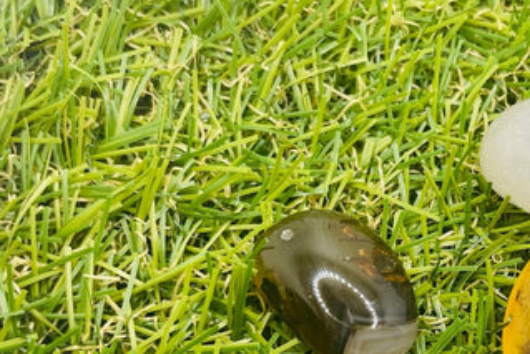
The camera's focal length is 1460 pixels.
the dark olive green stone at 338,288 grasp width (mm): 19
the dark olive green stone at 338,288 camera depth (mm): 219
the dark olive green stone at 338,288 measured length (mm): 27
